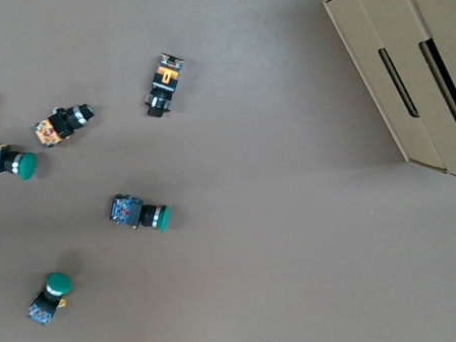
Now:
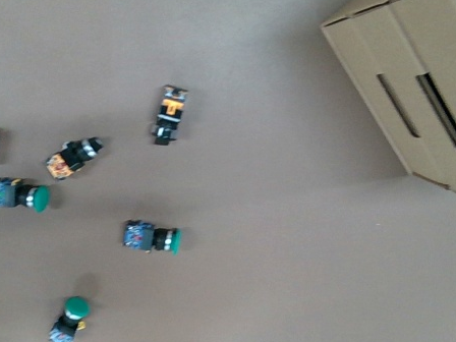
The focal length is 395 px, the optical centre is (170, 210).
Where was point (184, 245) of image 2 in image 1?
[172, 224]
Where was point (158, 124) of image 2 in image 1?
[152, 93]
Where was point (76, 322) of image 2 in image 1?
[57, 298]
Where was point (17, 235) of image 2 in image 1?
[1, 204]
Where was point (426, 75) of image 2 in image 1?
[429, 41]
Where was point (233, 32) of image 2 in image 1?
[233, 2]
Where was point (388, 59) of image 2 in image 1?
[390, 28]
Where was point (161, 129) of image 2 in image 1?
[155, 99]
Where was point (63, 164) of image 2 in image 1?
[52, 130]
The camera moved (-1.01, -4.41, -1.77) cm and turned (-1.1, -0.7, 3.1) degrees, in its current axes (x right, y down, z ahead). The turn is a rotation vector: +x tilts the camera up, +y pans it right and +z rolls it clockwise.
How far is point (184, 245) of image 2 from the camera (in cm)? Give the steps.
Same point in image 1: (172, 224)
Lens distortion: small
Corrected for the turn = (172, 224) rotated by (1.1, 0.7, -3.1) degrees = (177, 216)
Shift in y = 216 − 245 = -29 px
Pixels from centre = 216 − 210 = 6 px
Depth = (focal length × move down − pixels from centre × move ahead) ÷ shift = (395 × (-4.41) − 6 × (-1.77)) ÷ (-29) = (-1741.95 − (-10.62)) ÷ (-29) = -1731.33 ÷ (-29) = 59.7 cm
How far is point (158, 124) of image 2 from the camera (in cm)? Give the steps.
Same point in image 1: (152, 93)
Lens distortion: small
Corrected for the turn = (152, 93) rotated by (1.1, 0.7, -3.1) degrees = (150, 86)
Shift in y = 86 − 124 = -38 px
Pixels from centre = 86 − 210 = -124 px
Depth = (focal length × move down − pixels from centre × move ahead) ÷ shift = (395 × (-4.41) − (-124) × (-1.77)) ÷ (-38) = (-1741.95 − 219.48) ÷ (-38) = -1961.43 ÷ (-38) = 51.6 cm
